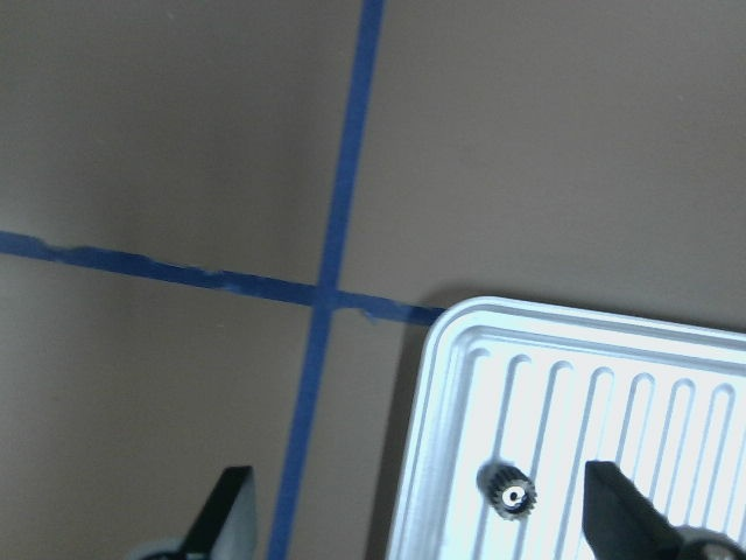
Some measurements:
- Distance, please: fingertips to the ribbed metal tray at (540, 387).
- 0.118 m
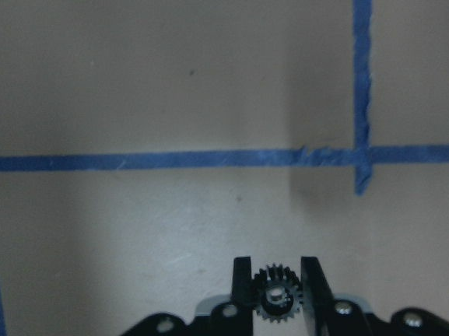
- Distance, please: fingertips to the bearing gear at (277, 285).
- 0.006 m
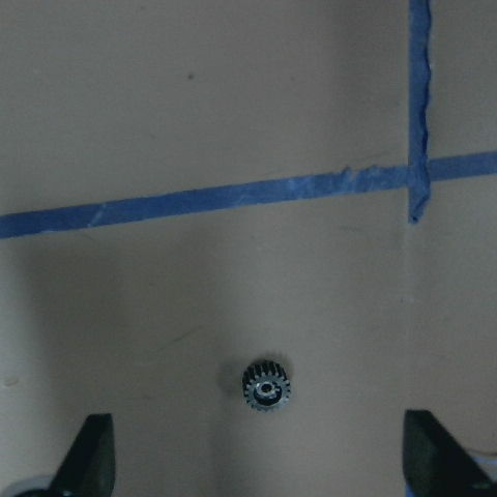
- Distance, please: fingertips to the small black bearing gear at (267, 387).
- 0.066 m
